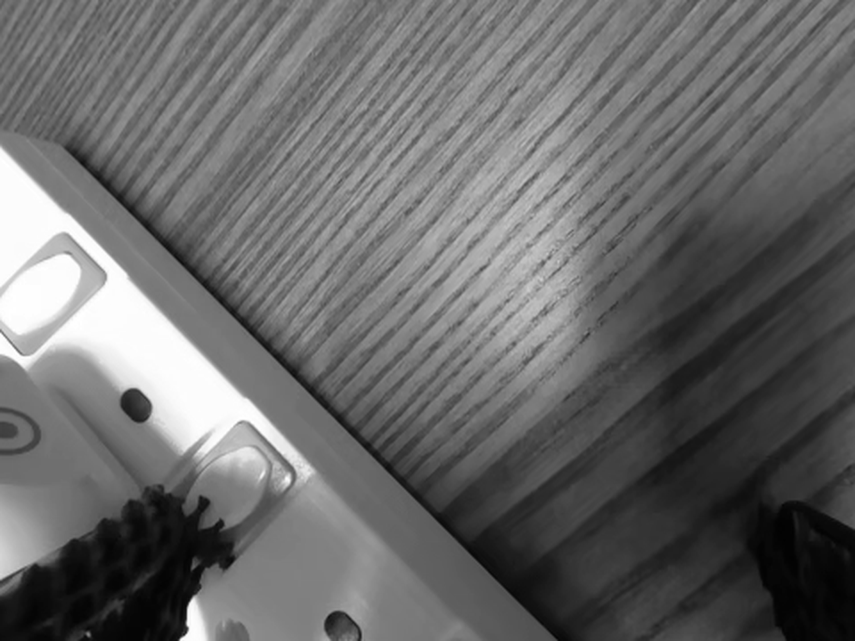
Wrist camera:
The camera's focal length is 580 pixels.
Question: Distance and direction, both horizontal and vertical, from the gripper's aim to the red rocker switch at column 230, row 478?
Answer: About 5 cm to the left and 0 cm up.

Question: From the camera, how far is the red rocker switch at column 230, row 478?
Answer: It's roughly 10 cm from the lens.

